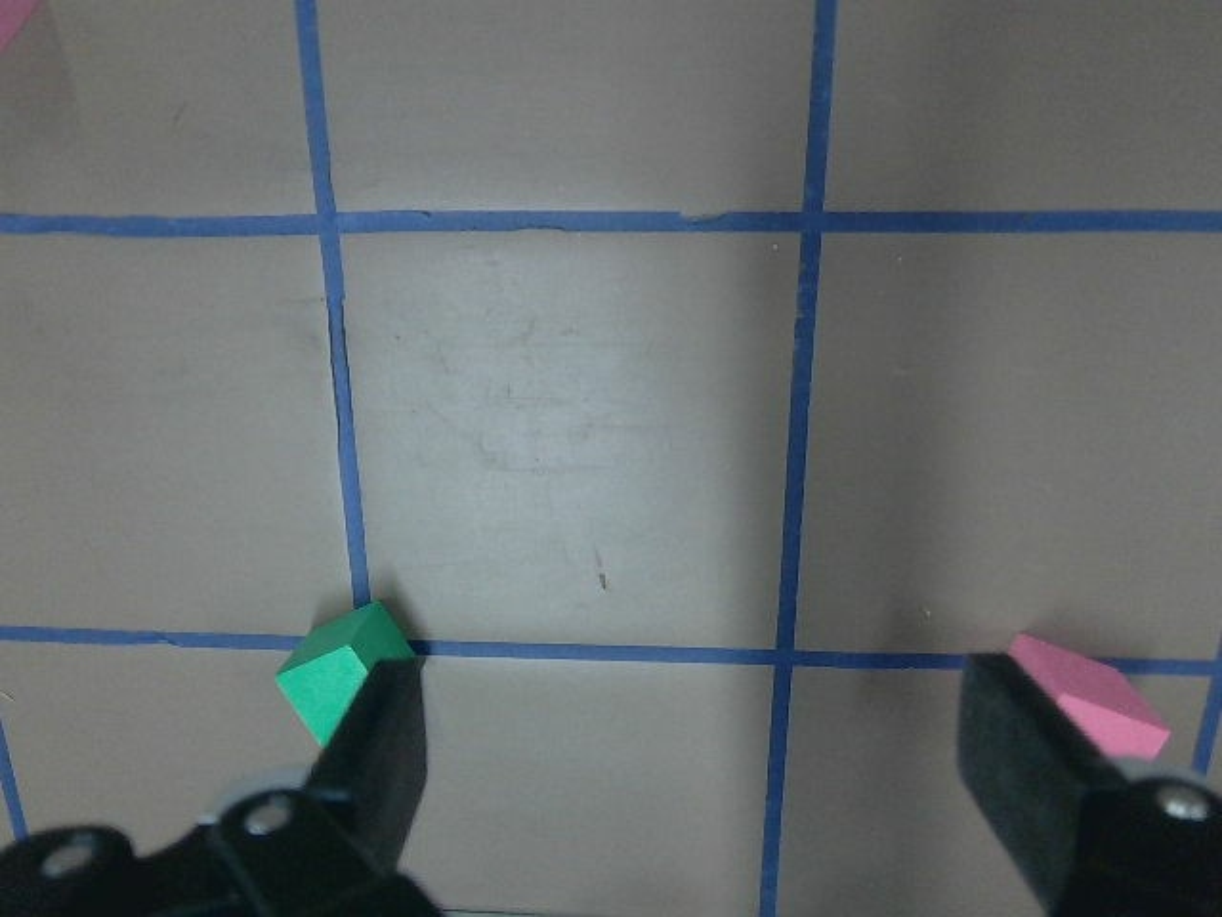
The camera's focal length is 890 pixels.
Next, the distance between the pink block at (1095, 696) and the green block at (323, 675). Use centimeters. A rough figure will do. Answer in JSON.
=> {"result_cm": 39}
